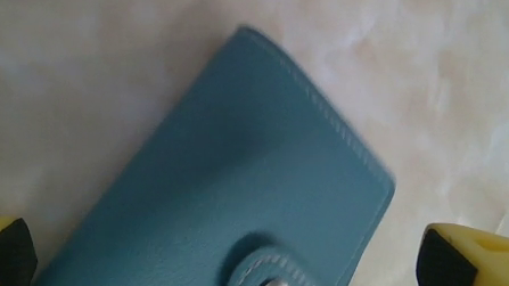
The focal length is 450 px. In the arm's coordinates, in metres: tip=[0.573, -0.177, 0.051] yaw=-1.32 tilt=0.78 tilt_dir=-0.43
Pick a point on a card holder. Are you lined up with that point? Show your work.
Card holder: at (226, 240)
Spot straight below the gripper: (194, 231)
Error right in the picture ≈ 0.008 m
Error up in the picture ≈ -0.003 m
Picture right, in the arm's axes = (cos(yaw), sin(yaw)) = (cos(-1.32), sin(-1.32)) = (0.248, -0.969)
Picture up, in the arm's axes = (-sin(yaw), cos(yaw)) = (0.969, 0.248)
Move = error right * picture right + error up * picture up = 0.008 * (0.248, -0.969) + (-0.003) * (0.969, 0.248) = (-0.001, -0.008) m
New position = tip + move = (0.573, -0.177) + (-0.001, -0.008) = (0.572, -0.185) m
Distance to move = sqrt((-0.001)^2 + (-0.008)^2) = 0.008 m
Lined up (within 0.02 m)? 0.008 < 0.02, so yes
